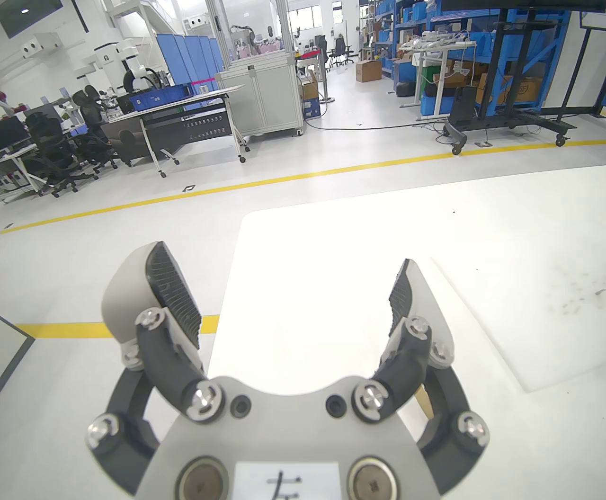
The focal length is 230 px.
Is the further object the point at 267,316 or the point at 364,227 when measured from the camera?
the point at 364,227

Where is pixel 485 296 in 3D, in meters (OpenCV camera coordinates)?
(0.253, 0.061, 0.290)

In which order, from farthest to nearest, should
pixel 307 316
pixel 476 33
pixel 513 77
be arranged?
pixel 476 33 > pixel 513 77 > pixel 307 316

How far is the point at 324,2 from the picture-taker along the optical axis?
4.788 metres

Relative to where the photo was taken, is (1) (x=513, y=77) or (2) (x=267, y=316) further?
(1) (x=513, y=77)

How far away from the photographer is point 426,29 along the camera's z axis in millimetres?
2755

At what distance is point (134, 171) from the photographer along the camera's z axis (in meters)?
3.106

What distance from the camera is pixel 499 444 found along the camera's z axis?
190 millimetres

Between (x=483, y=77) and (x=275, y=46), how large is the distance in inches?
96.72

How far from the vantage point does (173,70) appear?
442.1 cm

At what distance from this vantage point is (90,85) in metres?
2.826

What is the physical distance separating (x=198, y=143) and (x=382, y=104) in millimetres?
2925

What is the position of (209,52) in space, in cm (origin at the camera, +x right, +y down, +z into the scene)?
(-173.1, -398.6, 434.8)

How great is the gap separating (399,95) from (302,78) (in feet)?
5.430

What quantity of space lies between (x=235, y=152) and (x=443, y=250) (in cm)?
305.6

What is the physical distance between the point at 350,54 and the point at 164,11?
4.382 metres

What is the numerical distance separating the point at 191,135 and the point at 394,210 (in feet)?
9.459

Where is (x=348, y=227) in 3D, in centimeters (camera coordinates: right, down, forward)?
(10.3, -4.4, 43.2)

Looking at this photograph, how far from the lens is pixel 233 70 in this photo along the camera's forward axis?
246.0cm

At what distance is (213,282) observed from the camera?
4.457ft

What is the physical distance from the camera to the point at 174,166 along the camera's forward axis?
2.892 metres

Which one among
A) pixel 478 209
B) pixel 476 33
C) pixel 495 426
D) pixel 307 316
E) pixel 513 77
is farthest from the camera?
pixel 476 33
